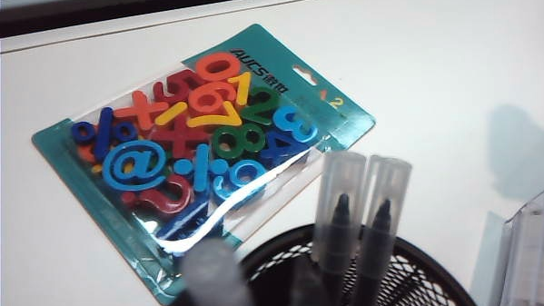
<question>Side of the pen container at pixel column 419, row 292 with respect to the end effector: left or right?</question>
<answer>right</answer>
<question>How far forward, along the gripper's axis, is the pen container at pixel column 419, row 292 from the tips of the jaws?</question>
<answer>approx. 2.7 cm</answer>
